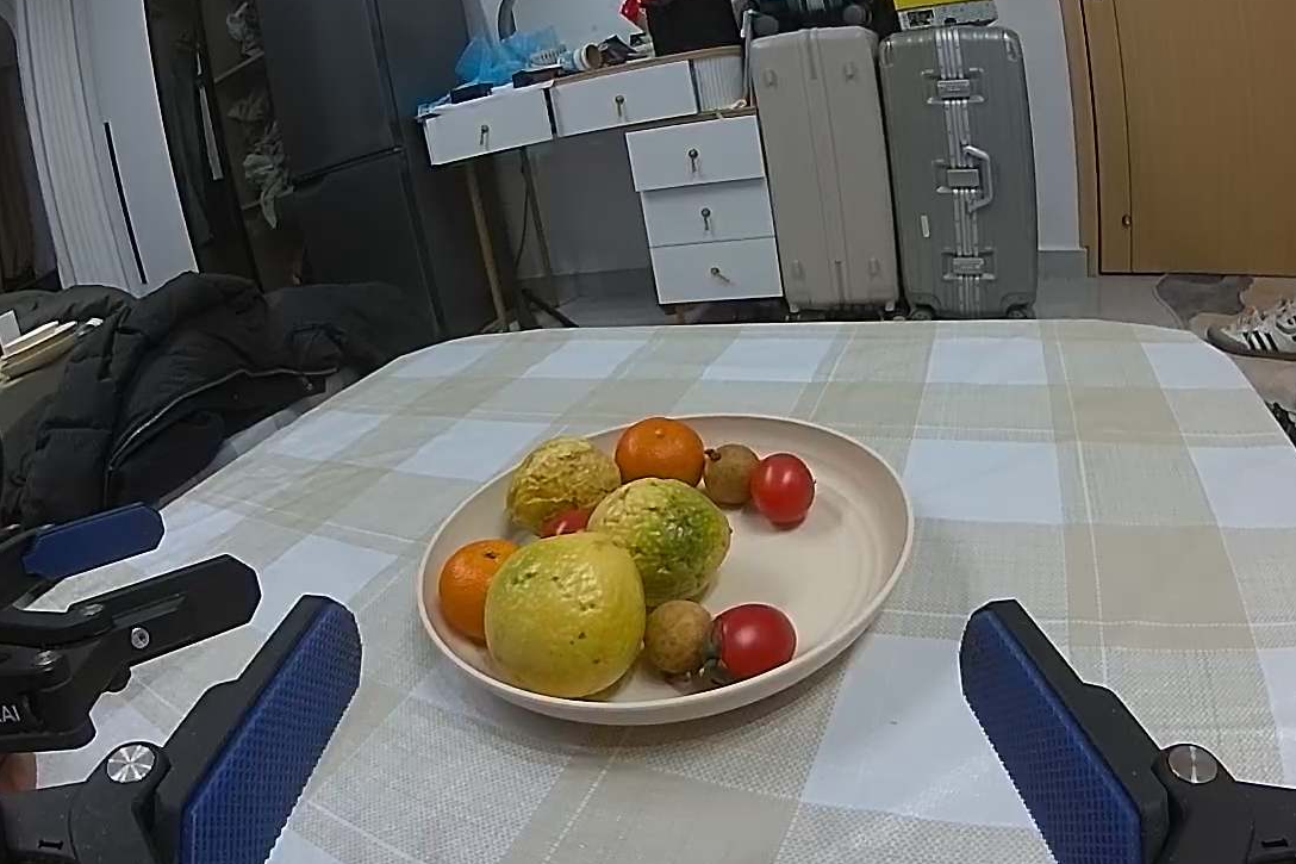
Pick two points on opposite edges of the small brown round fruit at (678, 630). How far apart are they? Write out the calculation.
True size ≈ 2.6 cm
Opposite edges: (678, 601), (678, 675)
Apparent size = 675 − 601 = 74 px
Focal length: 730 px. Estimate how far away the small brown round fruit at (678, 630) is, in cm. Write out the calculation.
Depth = focal length × true size / apparent size = 730 × 2.6 / 74 = 25.6 cm
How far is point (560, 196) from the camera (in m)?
3.218
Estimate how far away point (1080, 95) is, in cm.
243.8
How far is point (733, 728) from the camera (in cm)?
22.4
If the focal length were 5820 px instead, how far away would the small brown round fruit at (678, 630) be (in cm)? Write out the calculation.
Depth = focal length × true size / apparent size = 5820 × 2.6 / 74 = 204.5 cm
